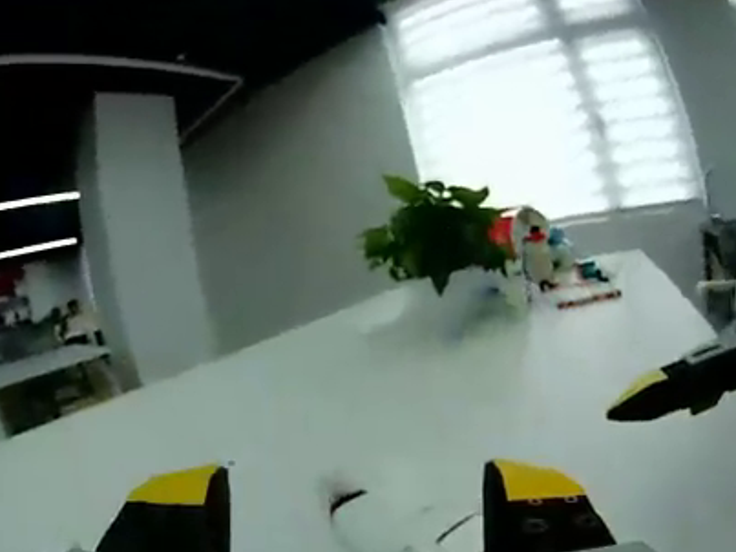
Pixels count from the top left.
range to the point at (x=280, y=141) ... 2.9 meters.
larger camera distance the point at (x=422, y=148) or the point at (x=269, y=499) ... The point at (x=422, y=148).
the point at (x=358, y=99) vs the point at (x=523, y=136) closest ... The point at (x=523, y=136).
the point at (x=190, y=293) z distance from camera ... 2.6 meters.
